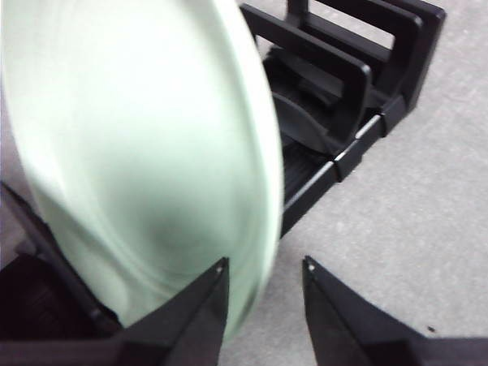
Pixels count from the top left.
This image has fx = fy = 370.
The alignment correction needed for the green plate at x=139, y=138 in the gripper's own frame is 6.2 centimetres to the left and 3.5 centimetres up.
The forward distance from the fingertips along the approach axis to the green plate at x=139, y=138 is 6.4 centimetres.
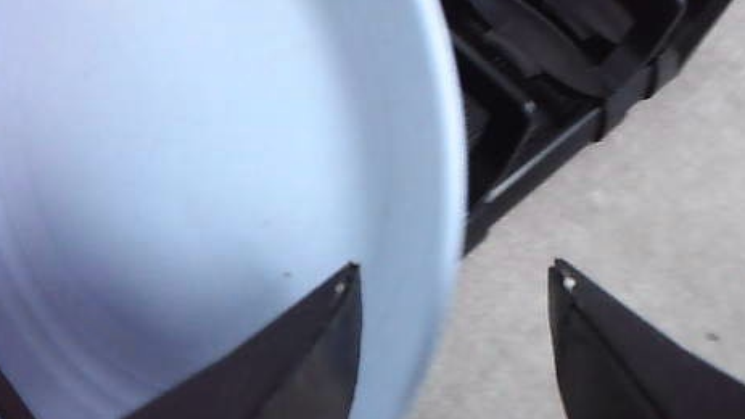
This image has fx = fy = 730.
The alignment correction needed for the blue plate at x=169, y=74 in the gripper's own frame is 7.5 centimetres to the left and 2.0 centimetres up.
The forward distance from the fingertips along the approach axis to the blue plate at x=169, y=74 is 7.2 centimetres.
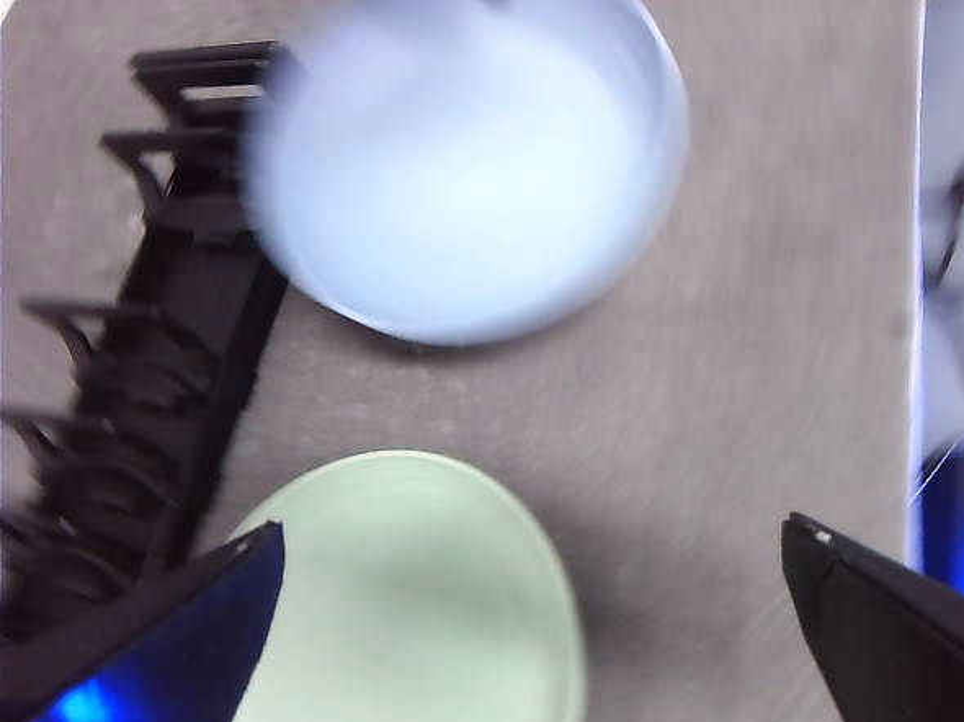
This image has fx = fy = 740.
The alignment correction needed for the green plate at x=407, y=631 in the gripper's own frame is 6.1 centimetres to the left and 16.0 centimetres down.
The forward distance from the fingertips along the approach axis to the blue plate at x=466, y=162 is 34.1 centimetres.
